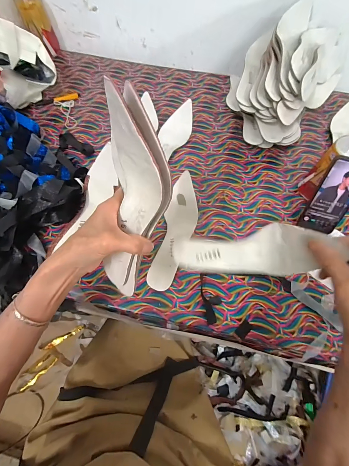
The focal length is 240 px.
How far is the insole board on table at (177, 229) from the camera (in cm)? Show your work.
Endpoints: (190, 174), (152, 289)
Actual span ≈ 25.1 cm
Apparent span = √((190 − 152)² + (289 − 174)²) = 121 px
Depth = focal length × actual span / apparent span = 240 × 25.1 / 121 = 49.8 cm
